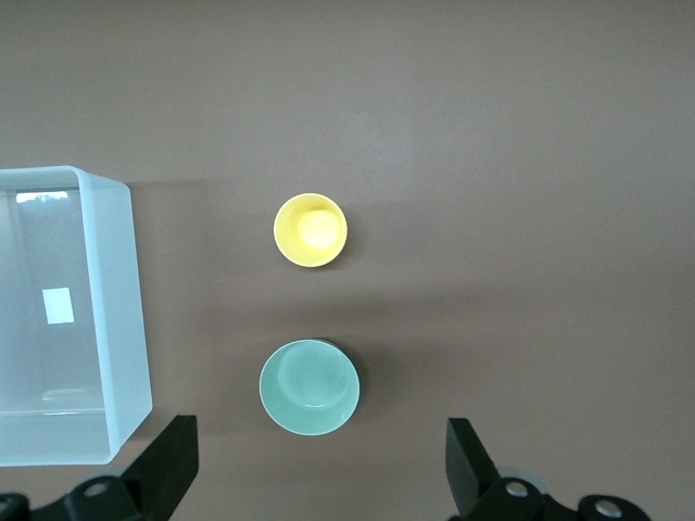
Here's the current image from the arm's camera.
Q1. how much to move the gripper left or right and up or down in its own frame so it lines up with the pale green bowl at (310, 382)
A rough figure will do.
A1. 0.04 m left, 0.12 m down

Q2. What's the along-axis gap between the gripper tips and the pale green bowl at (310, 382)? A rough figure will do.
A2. about 0.37 m

